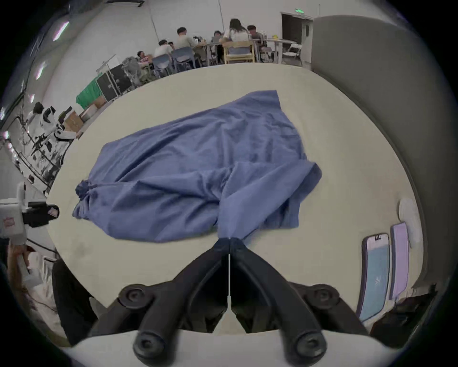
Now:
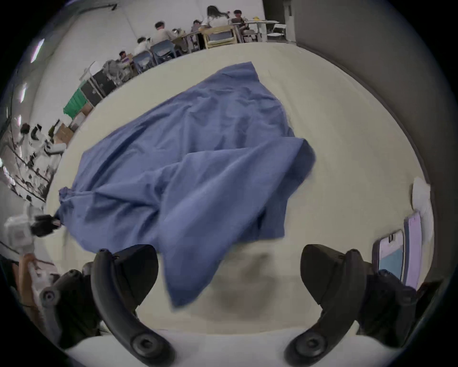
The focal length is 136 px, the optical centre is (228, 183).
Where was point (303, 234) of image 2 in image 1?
[310, 227]
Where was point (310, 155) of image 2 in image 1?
[318, 174]
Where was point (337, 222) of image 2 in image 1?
[334, 221]
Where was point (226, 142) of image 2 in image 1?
[259, 158]
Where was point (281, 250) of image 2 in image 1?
[293, 237]
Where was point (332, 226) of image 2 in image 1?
[330, 224]
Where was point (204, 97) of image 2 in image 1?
[236, 118]
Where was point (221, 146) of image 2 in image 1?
[255, 160]
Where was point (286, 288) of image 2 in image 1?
[299, 265]
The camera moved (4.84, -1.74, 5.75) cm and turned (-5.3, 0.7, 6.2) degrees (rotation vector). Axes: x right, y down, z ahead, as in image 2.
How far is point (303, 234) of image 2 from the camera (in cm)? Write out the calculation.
Match in image 1: (310, 227)
Lens distortion: too large to triangulate
Depth by eye ≈ 12.4 cm
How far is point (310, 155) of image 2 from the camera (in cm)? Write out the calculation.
Match in image 1: (318, 174)
Lens distortion: too large to triangulate
Depth by eye ≈ 15.8 cm
